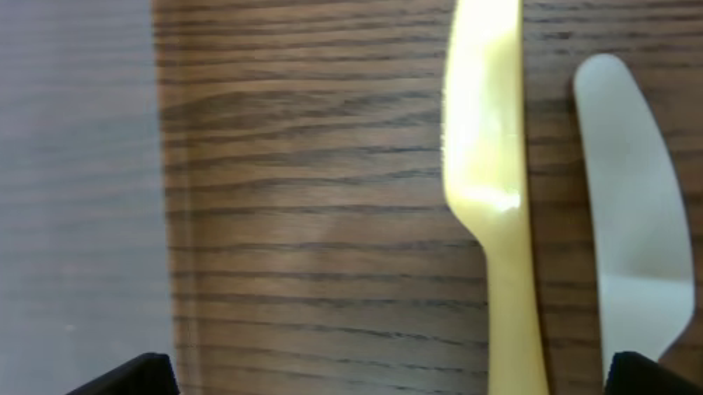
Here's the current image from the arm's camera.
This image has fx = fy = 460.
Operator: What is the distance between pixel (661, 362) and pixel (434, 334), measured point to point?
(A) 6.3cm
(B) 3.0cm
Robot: A
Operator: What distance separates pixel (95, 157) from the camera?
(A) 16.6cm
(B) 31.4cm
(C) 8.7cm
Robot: A
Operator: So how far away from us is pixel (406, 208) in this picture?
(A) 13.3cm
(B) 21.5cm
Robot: A
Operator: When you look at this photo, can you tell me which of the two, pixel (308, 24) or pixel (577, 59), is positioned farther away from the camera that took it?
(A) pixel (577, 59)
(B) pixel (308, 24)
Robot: B
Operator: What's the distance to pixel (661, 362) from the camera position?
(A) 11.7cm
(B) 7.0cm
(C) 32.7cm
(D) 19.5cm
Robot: A
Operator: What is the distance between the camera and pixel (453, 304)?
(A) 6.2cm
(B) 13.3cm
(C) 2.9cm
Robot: B
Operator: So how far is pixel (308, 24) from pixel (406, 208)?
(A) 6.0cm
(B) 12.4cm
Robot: A
